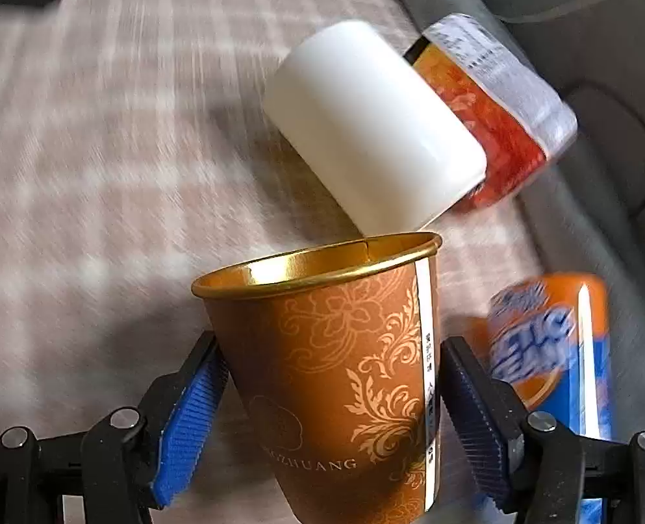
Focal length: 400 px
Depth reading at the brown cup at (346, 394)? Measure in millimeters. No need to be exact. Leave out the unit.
84
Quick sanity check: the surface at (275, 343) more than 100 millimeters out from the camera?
Nope.
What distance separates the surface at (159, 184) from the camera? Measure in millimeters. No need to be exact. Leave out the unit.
162
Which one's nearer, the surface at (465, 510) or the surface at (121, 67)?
surface at (465, 510)
